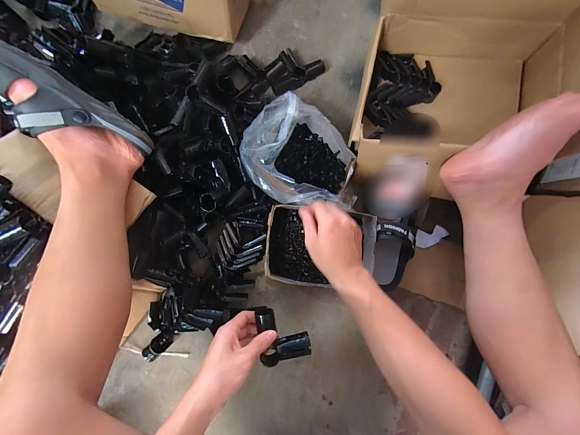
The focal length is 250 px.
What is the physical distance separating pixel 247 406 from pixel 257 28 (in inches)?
34.13

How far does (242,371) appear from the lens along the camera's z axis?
326 millimetres

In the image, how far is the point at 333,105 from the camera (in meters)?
0.615

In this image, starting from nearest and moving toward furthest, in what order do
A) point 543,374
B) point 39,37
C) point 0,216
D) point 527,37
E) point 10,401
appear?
1. point 10,401
2. point 543,374
3. point 0,216
4. point 39,37
5. point 527,37

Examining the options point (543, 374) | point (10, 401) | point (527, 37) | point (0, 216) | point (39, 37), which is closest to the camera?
point (10, 401)

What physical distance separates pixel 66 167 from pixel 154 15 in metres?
0.397

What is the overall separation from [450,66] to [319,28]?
0.325m

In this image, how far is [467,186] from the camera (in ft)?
1.364

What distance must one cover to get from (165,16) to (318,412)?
0.905 meters

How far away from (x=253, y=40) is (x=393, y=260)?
0.615m

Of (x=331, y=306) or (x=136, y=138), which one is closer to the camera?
(x=136, y=138)

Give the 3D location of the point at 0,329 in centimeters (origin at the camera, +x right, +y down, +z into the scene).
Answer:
(-43.5, 16.9, 37.9)

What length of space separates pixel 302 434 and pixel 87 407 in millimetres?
432

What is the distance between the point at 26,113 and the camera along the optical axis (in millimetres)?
336

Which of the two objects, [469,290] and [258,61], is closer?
[469,290]

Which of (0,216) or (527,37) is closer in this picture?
(0,216)

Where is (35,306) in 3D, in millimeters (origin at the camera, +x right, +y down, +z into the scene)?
(-320, 111, 316)

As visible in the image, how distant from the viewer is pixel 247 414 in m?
0.535

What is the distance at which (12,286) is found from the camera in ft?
1.218

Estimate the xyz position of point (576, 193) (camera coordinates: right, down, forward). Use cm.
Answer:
(54.0, -4.6, 47.4)

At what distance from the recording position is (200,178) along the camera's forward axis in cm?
48.1

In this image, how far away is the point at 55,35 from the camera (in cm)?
41.9

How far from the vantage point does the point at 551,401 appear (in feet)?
1.077
